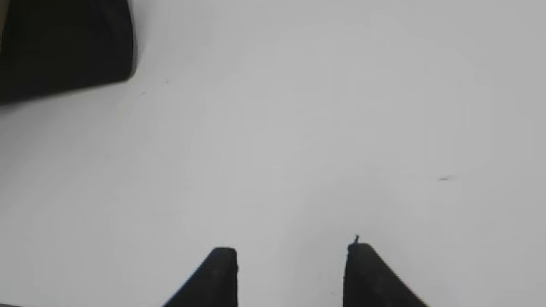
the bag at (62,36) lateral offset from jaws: Left by 19.4 centimetres.
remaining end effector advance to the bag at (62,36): 32.5 centimetres.
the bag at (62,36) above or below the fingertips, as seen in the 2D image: Above.
